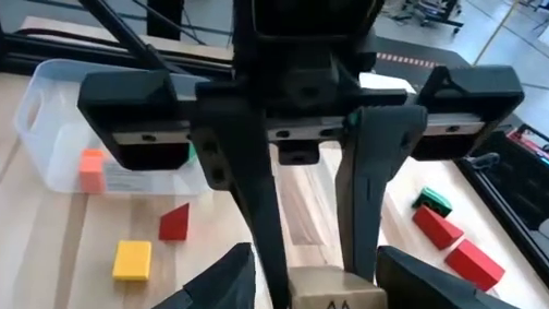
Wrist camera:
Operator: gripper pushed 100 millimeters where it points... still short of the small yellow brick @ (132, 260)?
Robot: yes
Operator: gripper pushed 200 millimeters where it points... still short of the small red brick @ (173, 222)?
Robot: yes
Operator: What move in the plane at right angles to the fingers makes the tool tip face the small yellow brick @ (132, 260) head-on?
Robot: left 151 millimeters, down 112 millimeters
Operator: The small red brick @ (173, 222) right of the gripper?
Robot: no
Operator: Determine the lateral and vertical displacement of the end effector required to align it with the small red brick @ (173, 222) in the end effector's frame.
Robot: left 128 millimeters, down 99 millimeters
